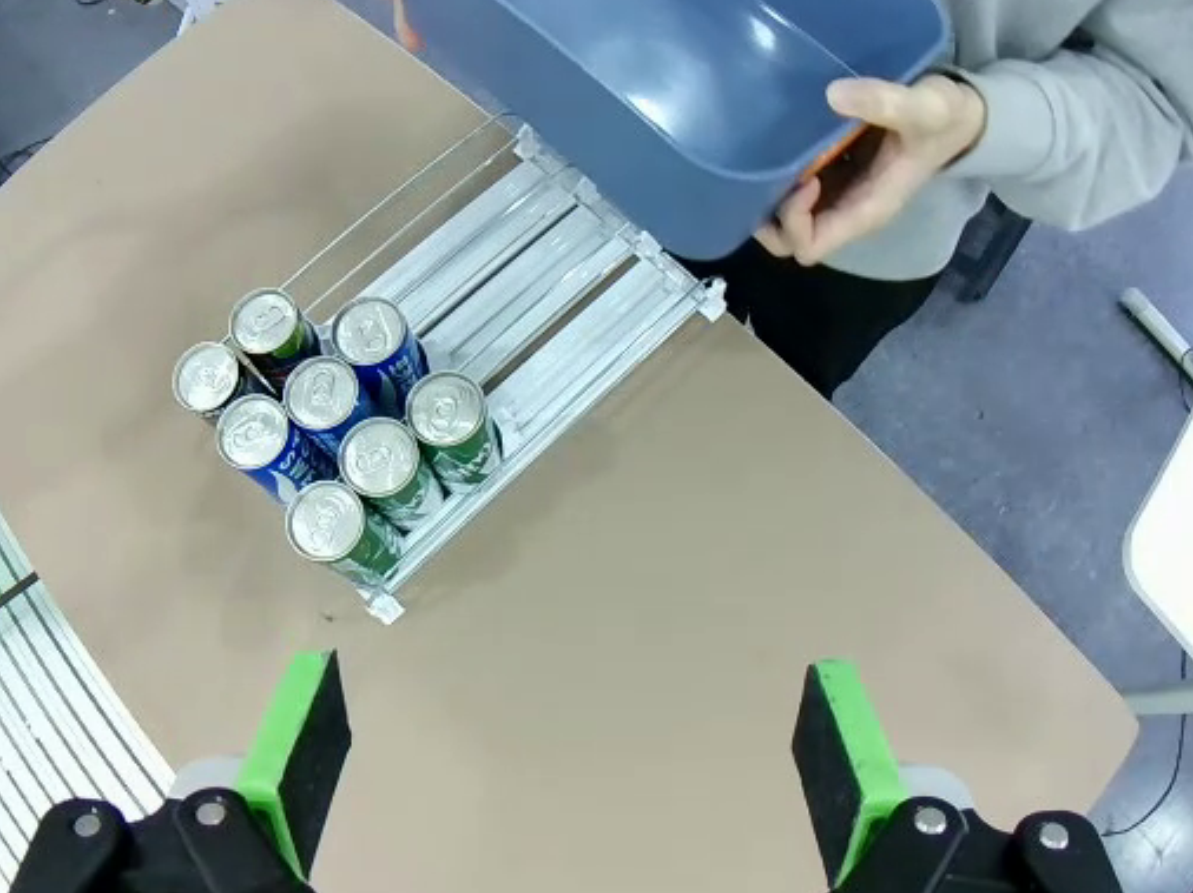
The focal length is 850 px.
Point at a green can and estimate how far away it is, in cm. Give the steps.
Pixel: (456, 432)
Opposite edges: (423, 447), (487, 412)
Size in the image = √((487 − 423)² + (447 − 412)²) = 73 px
Real size ≈ 4.6 cm
Depth = focal length × real size ÷ size in the image = 850 × 4.6 ÷ 73 = 53.6 cm
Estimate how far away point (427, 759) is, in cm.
60.5
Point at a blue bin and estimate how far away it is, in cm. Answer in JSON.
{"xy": [661, 8], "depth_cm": 50.5}
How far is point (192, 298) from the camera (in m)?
0.72
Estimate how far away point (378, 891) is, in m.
0.57
